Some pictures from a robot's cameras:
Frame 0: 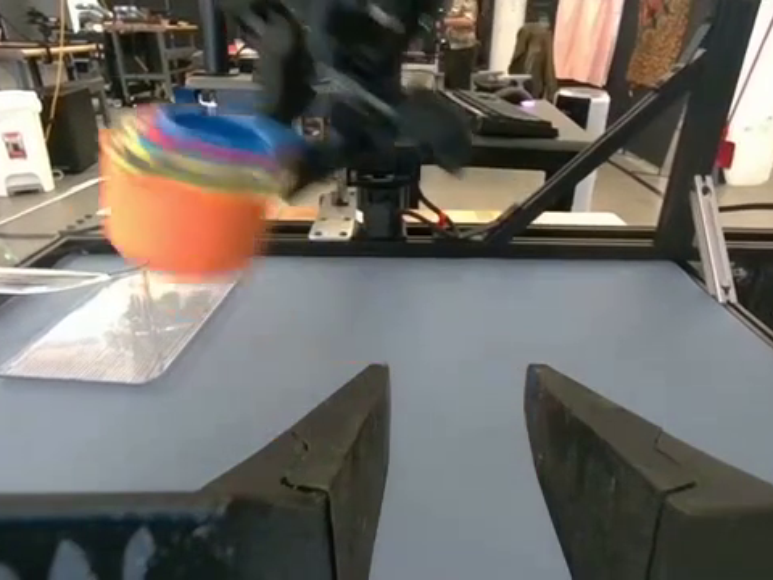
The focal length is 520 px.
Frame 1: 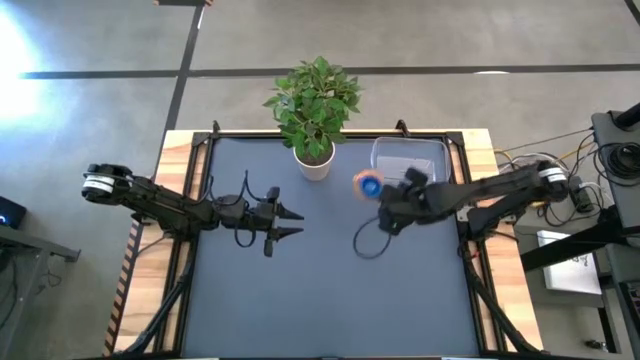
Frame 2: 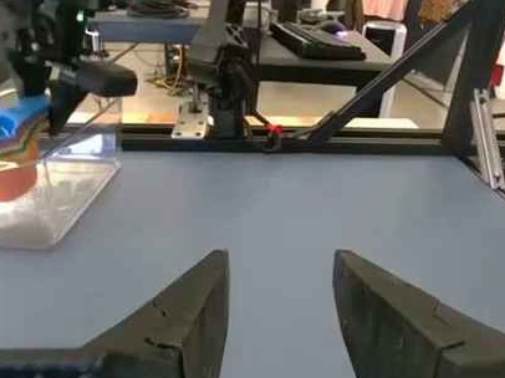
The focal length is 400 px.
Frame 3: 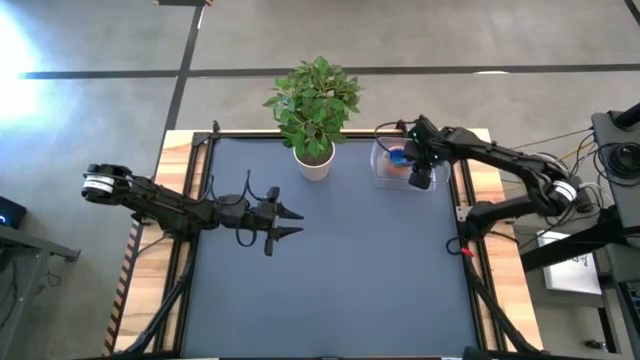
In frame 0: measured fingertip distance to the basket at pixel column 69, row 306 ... 33.8 centimetres
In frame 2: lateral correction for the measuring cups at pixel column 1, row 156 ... Left
